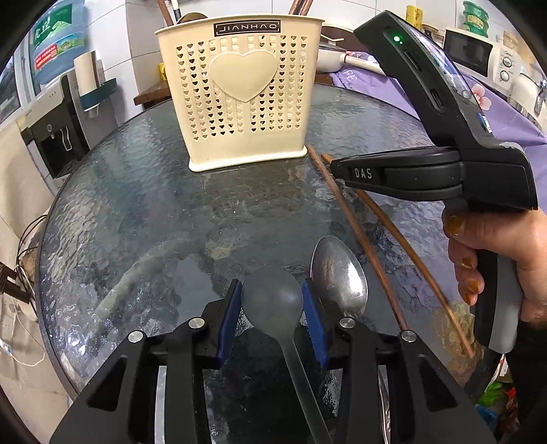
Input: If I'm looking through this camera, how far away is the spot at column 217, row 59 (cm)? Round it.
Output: About 12 cm.
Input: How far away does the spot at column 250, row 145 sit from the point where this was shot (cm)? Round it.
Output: About 20 cm.
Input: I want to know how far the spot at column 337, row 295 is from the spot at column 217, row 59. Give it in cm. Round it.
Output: About 20 cm.
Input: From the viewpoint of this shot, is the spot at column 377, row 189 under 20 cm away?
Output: Yep.
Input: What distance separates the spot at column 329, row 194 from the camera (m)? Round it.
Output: About 0.19 m.
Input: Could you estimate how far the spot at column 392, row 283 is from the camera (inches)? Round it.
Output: About 5 in.
